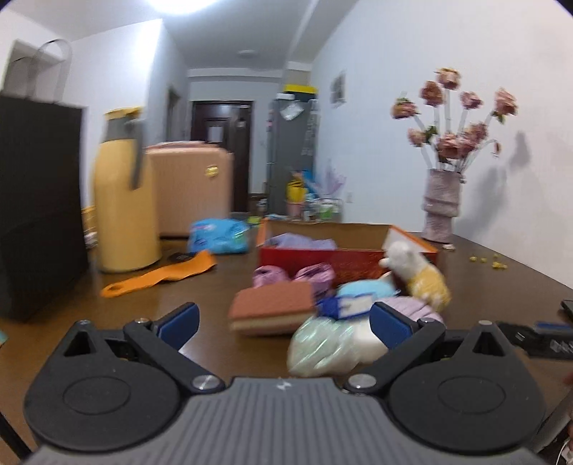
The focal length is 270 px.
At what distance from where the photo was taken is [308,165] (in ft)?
10.664

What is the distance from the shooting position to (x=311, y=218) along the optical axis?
251.6 centimetres

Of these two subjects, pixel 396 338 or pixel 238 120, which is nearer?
pixel 396 338

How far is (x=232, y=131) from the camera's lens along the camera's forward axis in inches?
182.35

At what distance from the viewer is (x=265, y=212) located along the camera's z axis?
139.74 inches

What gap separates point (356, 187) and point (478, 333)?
2067 mm

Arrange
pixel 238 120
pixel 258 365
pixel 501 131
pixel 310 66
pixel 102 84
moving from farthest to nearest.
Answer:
pixel 238 120 → pixel 310 66 → pixel 102 84 → pixel 501 131 → pixel 258 365

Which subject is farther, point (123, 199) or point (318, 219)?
point (318, 219)

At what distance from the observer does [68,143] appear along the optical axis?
343 millimetres

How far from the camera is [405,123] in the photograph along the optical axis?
1.299m

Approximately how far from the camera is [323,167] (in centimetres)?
287.1

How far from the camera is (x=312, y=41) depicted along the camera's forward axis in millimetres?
2640

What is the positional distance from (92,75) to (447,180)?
3526 mm

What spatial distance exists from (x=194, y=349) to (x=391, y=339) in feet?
0.766

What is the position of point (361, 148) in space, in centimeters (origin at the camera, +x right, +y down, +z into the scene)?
(58.4, -68.6, 191.2)

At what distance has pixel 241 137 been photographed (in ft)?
15.368

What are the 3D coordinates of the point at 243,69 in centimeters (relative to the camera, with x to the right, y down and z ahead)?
(-75.4, -302.7, 404.9)

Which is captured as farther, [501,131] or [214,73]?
[214,73]

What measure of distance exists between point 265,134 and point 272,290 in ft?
15.823

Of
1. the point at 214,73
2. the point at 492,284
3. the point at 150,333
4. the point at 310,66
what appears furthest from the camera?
the point at 214,73

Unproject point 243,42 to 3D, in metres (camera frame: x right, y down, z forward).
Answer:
(-0.589, -2.770, 2.990)

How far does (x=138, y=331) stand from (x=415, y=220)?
55.49 inches

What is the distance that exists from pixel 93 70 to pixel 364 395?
3.628 m
